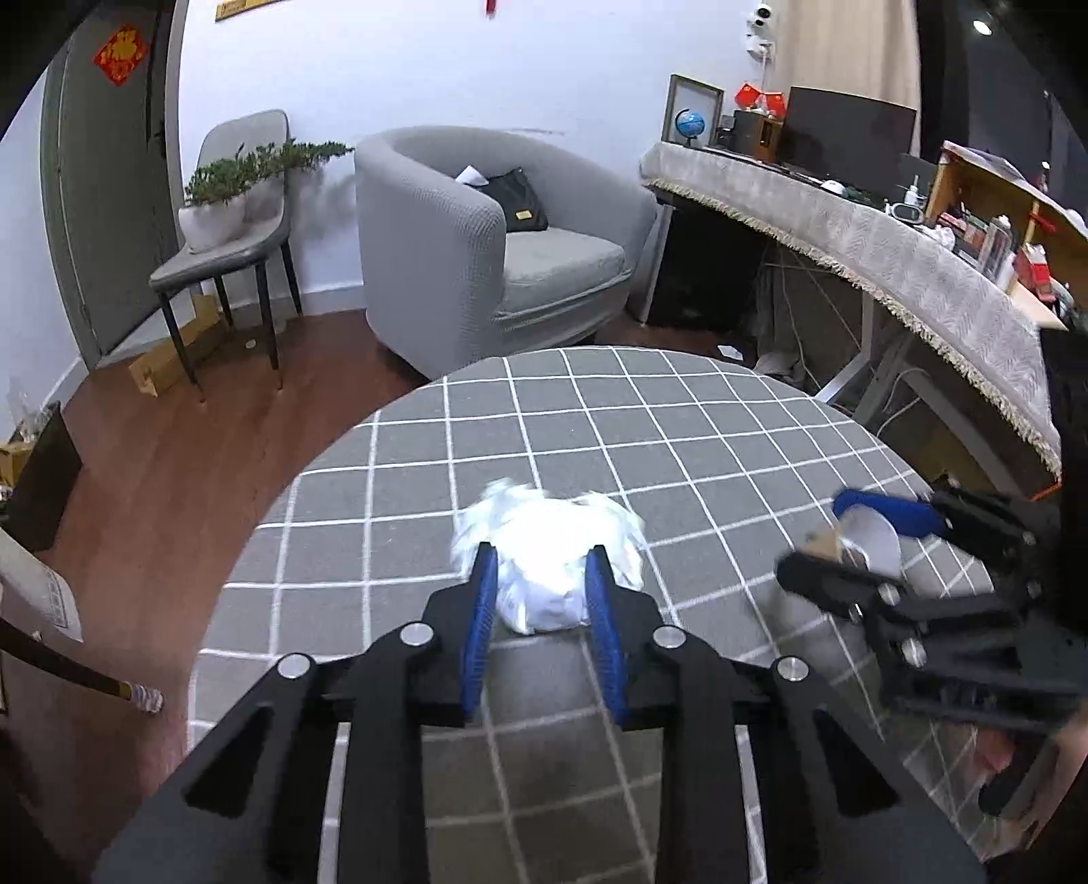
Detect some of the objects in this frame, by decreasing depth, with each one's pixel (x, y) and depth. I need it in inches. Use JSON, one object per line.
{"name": "small blue globe", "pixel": [689, 124], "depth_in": 42.6}
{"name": "black bag", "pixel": [523, 210], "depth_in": 41.9}
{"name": "gray chair", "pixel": [447, 289], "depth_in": 29.1}
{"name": "white plastic bag", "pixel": [542, 542], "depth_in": 5.3}

